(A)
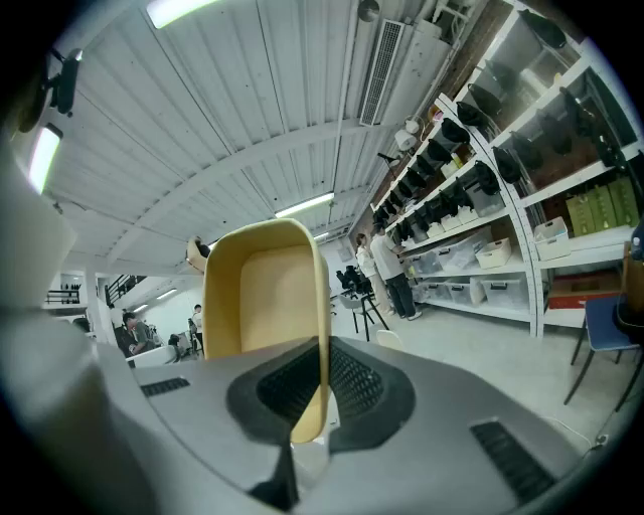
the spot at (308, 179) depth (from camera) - 284 centimetres.
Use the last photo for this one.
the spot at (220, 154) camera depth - 150 centimetres.
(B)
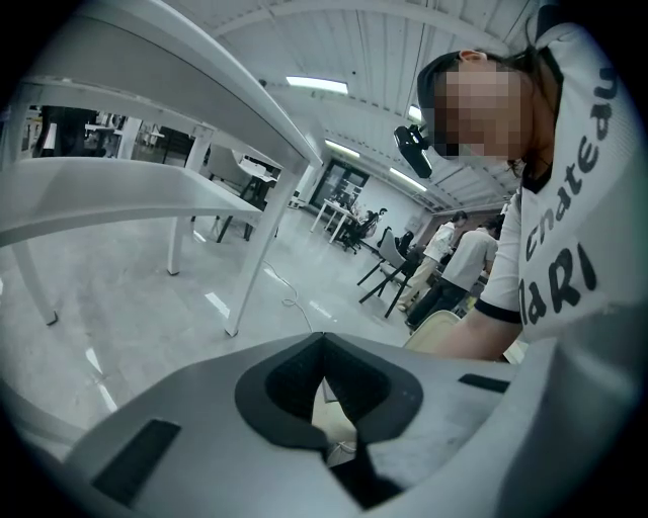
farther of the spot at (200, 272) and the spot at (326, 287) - The spot at (326, 287).
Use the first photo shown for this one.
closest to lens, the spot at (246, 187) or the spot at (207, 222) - The spot at (246, 187).
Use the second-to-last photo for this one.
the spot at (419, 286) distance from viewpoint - 216 centimetres.
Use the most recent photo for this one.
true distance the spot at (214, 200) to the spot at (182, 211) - 11 centimetres.
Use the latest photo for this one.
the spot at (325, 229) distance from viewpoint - 455 centimetres.
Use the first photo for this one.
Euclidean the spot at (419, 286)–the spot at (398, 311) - 52 centimetres.
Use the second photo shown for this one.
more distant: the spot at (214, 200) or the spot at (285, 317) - The spot at (285, 317).
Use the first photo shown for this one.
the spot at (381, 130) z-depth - 204 centimetres.
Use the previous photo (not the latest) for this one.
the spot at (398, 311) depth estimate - 229 centimetres.
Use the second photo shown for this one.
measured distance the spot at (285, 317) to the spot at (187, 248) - 90 centimetres.
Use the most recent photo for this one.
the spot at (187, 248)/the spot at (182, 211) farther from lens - The spot at (187, 248).
